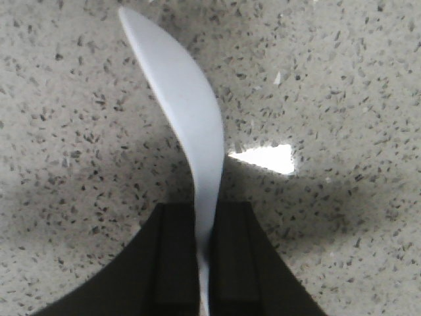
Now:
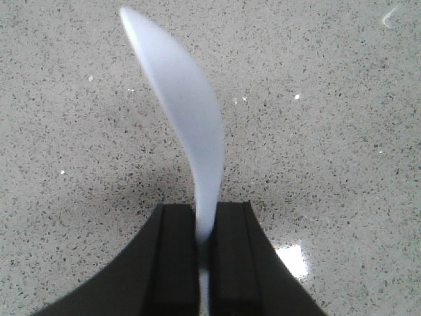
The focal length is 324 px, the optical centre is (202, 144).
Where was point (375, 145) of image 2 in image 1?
out of view
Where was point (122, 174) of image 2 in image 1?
[58, 152]
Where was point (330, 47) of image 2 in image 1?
out of view
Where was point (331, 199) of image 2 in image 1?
out of view
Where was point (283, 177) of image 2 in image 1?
[389, 169]
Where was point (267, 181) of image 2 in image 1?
[356, 176]
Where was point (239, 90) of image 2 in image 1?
out of view
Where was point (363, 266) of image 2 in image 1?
out of view
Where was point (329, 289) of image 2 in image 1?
out of view
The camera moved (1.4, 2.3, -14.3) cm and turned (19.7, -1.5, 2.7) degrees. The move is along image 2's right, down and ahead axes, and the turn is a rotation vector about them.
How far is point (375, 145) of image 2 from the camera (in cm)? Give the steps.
Match in image 1: out of view, so can't triangulate
Estimated depth ≈ 26.5 cm
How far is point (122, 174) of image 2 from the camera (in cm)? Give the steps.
Match in image 1: (58, 152)
Lens distortion: small
With the camera's turn undone = (58, 152) rotated by (-19.7, 1.5, -2.7) degrees = (61, 276)
Parallax in y = 276 - 174 = 102 px
Pixels from centre = 276 - 144 = 132 px
Depth = (focal length * move down - pixels from centre * move ahead) / parallax = (324 * 2.3 - 132 * (-14.3)) / 102 = (745.2 - (-1887.6)) / 102 = 2632.8 / 102 = 25.8 cm
